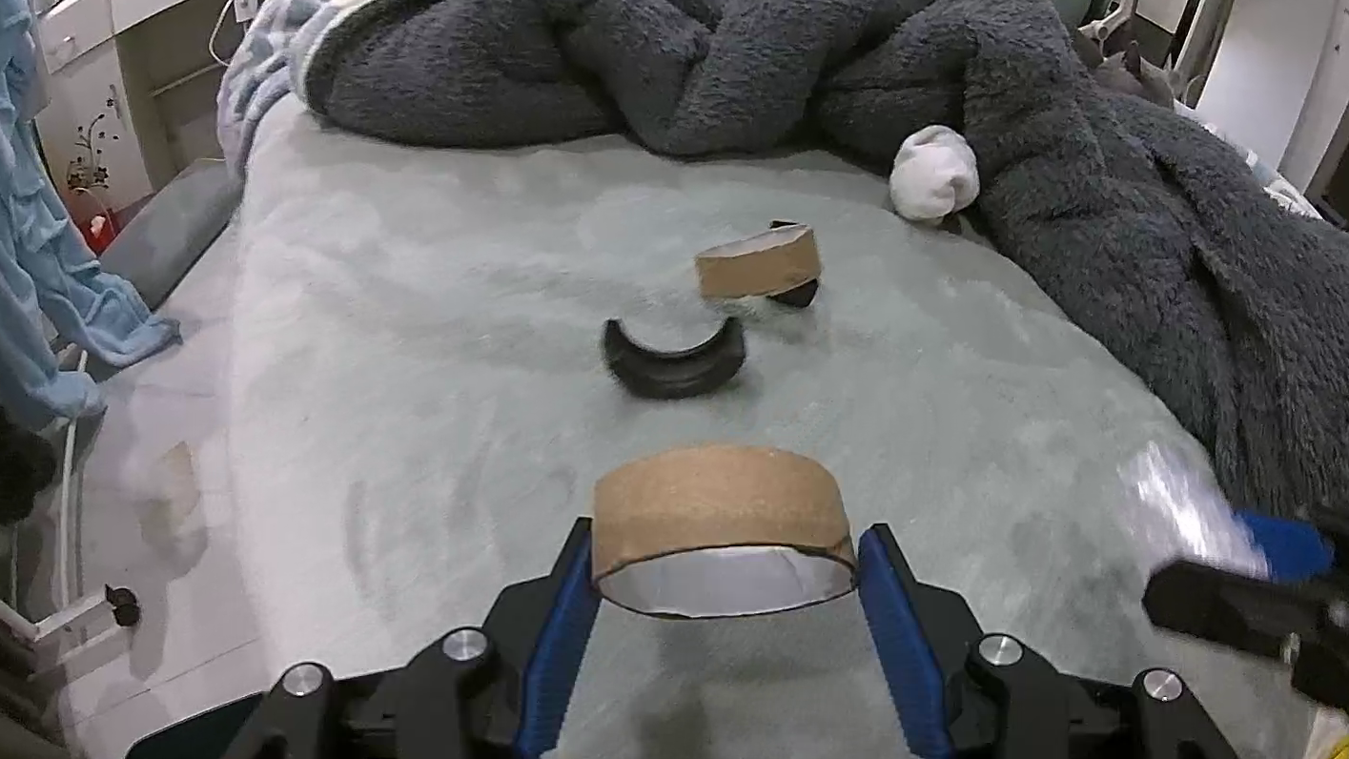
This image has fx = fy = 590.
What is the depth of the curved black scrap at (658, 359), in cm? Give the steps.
True span ≈ 5.0 cm
Edge pixels: (604, 361), (745, 356)
Span in pixels = √((745 - 604)² + (361 - 356)²) = 141 px
Depth = focal length · true span / span in pixels = 590 · 5.0 / 141 = 20.9 cm
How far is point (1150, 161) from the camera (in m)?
0.312
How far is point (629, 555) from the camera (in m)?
0.098
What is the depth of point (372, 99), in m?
0.309
